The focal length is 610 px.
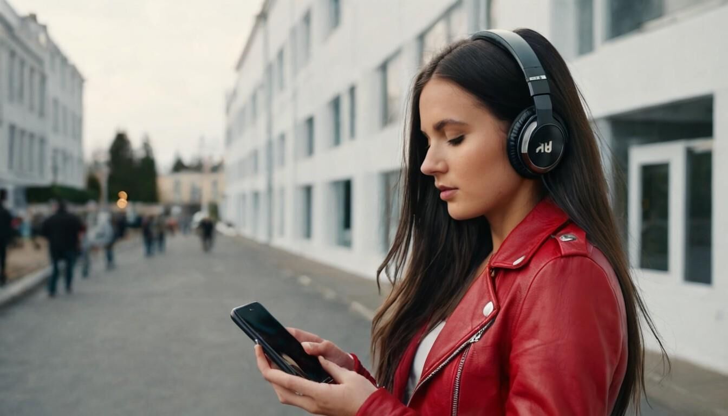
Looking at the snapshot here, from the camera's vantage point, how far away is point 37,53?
2644 centimetres

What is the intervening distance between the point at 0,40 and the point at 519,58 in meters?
24.4

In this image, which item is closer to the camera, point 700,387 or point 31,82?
point 700,387

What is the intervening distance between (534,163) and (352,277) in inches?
610

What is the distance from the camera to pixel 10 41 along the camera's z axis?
22.3m

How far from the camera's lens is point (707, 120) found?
7527 mm

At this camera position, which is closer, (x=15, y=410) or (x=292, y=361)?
(x=292, y=361)

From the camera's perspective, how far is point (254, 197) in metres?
47.2

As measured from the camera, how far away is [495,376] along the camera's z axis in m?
1.30

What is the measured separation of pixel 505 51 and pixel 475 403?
2.68ft

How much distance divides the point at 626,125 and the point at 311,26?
775 inches

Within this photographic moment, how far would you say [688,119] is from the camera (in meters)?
7.70

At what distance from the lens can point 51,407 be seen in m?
5.15

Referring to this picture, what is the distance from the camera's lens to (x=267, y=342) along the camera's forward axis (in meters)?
1.62

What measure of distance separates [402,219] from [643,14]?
23.3 feet

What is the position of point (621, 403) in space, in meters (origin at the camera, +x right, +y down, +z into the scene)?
(0.66, 0.50, 1.57)

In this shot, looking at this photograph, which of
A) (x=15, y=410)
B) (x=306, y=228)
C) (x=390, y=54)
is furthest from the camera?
(x=306, y=228)

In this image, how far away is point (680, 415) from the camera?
16.1 ft

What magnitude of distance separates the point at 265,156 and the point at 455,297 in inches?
1520

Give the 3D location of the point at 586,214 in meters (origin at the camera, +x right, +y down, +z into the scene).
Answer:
(0.50, 0.01, 1.38)

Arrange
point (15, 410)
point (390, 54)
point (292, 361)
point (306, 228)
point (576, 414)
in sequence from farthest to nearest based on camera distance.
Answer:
point (306, 228) > point (390, 54) > point (15, 410) > point (292, 361) > point (576, 414)

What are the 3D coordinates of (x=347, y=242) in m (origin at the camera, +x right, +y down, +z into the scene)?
(-0.56, 1.18, 20.75)

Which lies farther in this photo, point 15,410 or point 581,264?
point 15,410
